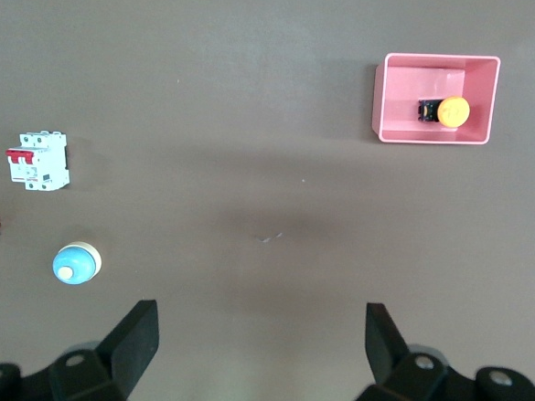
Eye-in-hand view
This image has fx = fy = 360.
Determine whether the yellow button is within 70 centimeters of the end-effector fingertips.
yes

